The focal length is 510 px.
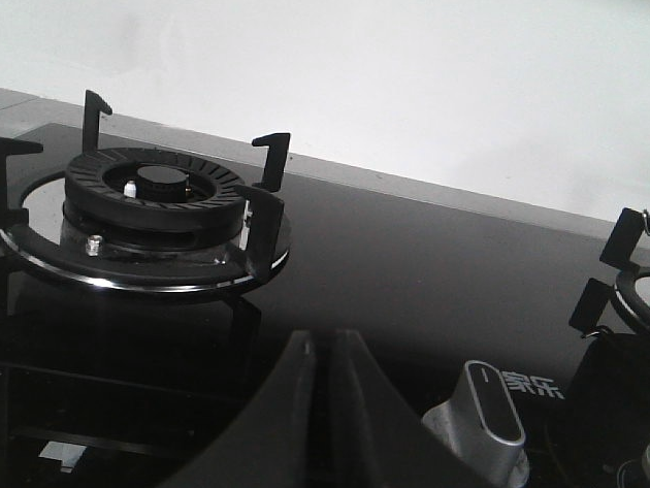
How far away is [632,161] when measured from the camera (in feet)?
1.97

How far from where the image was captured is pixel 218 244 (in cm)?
31.0

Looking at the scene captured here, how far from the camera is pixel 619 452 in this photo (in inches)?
9.18

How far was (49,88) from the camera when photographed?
0.56 metres

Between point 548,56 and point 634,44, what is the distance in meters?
0.09

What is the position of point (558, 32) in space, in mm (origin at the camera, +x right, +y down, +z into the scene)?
(250, -226, 539)

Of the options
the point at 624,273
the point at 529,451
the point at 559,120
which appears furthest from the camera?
the point at 559,120

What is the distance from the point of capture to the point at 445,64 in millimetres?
550

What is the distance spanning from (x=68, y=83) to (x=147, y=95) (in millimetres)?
84

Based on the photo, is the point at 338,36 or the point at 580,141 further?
the point at 580,141

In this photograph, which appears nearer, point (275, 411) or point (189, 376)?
point (275, 411)

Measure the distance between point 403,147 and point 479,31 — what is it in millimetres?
144

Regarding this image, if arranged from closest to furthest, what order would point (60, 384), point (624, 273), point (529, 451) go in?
point (60, 384), point (529, 451), point (624, 273)

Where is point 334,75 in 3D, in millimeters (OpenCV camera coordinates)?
(11, -185, 553)

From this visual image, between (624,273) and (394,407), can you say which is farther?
(624,273)

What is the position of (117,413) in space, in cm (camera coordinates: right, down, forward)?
(-7.7, 6.3, 19.4)

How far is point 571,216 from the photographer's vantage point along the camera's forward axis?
0.61m

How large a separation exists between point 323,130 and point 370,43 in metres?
0.11

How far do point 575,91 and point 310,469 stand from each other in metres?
0.53

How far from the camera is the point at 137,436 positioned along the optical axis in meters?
0.19

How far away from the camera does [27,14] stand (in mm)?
526

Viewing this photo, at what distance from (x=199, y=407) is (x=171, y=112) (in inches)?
17.31

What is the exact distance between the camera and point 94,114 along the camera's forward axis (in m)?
0.37
